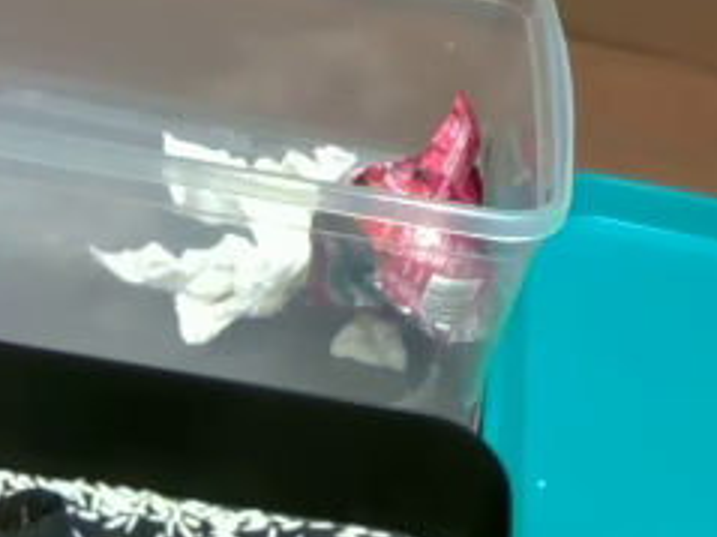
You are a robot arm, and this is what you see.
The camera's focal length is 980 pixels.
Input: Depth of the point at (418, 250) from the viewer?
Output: 0.258 m
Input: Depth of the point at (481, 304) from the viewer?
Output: 0.270 m
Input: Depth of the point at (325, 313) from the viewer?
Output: 0.289 m
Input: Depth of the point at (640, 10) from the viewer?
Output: 0.585 m
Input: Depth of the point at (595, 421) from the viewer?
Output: 0.337 m
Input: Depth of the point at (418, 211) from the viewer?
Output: 0.247 m
